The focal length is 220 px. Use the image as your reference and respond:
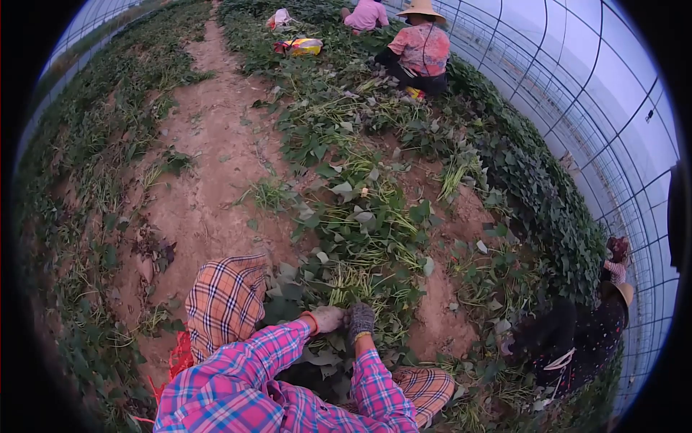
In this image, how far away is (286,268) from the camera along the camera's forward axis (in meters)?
0.782

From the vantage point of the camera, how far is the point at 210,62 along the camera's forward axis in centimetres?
143.9

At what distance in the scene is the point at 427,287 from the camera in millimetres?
798

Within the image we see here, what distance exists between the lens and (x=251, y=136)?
1.111 metres

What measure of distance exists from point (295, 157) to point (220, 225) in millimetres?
476

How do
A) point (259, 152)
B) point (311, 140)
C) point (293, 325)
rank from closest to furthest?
point (293, 325) → point (311, 140) → point (259, 152)

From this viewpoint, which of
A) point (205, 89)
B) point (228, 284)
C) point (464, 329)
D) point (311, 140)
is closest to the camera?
point (228, 284)

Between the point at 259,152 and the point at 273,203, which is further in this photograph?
the point at 259,152

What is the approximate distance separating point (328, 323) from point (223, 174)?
0.799m

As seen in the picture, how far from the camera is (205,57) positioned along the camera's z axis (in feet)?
4.856

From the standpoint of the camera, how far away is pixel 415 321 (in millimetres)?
749

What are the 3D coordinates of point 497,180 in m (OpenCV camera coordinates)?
(0.996, -0.240, 1.235)

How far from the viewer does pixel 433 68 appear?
122.4 cm

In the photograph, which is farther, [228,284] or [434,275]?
[434,275]

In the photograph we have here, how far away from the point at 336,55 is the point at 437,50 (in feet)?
2.770

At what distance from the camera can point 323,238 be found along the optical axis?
885 millimetres

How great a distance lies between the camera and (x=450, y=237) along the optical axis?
3.467 feet

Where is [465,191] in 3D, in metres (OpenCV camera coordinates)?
(0.645, -0.138, 1.096)

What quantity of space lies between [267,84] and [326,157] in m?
0.903

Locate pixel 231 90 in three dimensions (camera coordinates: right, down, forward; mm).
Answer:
(-893, -961, 1308)

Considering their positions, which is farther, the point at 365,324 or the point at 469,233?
the point at 469,233

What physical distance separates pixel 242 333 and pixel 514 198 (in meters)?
1.583

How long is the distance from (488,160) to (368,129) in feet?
2.780
